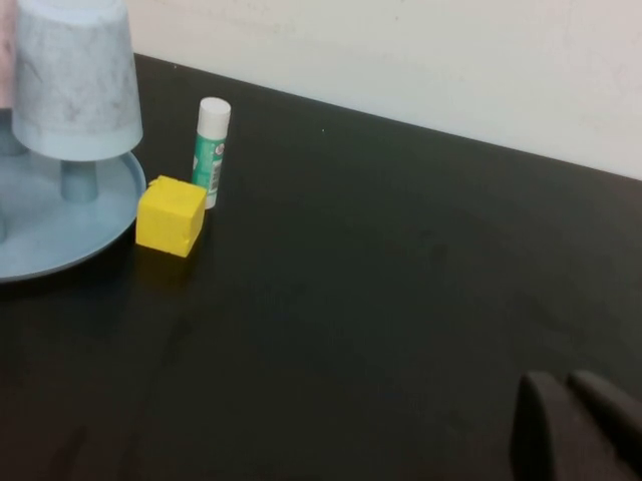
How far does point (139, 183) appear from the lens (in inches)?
16.22

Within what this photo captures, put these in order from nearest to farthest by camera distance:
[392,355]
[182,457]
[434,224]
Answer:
[182,457], [392,355], [434,224]

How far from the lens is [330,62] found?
22.52 inches

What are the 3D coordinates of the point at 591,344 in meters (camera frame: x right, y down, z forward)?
(0.191, 0.066, 0.419)

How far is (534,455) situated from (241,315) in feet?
0.888

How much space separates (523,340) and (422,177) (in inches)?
6.98

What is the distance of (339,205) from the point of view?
466 mm

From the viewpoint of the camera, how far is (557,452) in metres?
0.085

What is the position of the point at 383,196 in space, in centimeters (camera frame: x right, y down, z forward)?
(5.7, -4.2, 49.0)

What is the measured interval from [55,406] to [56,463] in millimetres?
29

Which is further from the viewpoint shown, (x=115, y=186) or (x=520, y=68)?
(x=520, y=68)

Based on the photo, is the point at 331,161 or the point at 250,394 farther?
the point at 331,161

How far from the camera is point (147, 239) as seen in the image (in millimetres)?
379

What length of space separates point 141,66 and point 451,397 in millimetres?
393

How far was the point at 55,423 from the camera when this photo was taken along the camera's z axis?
284 mm

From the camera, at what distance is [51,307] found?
331 mm

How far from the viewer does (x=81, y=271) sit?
35.5 cm
